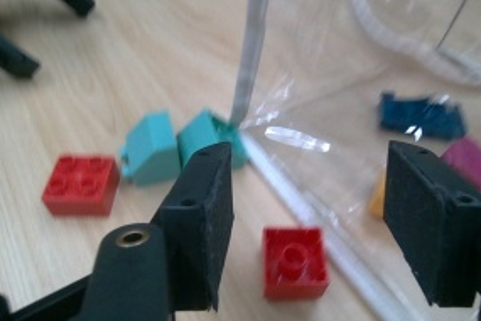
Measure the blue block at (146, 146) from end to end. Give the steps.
True size ≈ 3.9 cm
Endpoints: (141, 120), (154, 182)
Size in pixels = √((154 − 141)² + (182 − 120)²) = 63 px
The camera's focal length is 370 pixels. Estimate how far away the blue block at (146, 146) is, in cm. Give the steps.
Depth = focal length × true size / size in pixels = 370 × 3.9 / 63 = 22.9 cm
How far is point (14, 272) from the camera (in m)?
0.187
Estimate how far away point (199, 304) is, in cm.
7.5
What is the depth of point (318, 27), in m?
0.377
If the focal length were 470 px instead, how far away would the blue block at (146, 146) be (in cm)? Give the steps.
Depth = focal length × true size / size in pixels = 470 × 3.9 / 63 = 29.1 cm
